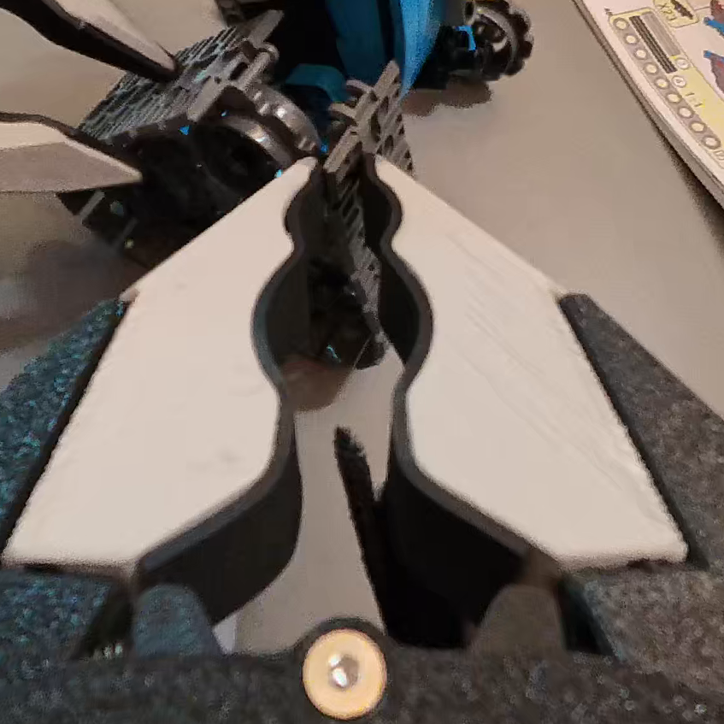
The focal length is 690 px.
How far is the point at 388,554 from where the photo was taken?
0.206m

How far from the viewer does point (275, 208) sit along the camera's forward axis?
0.111 m

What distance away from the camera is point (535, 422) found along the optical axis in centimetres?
7.9

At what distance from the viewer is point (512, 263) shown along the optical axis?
10.1 centimetres

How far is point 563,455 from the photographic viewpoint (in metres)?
0.076

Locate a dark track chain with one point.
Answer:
(353, 212)

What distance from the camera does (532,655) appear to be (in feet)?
0.191
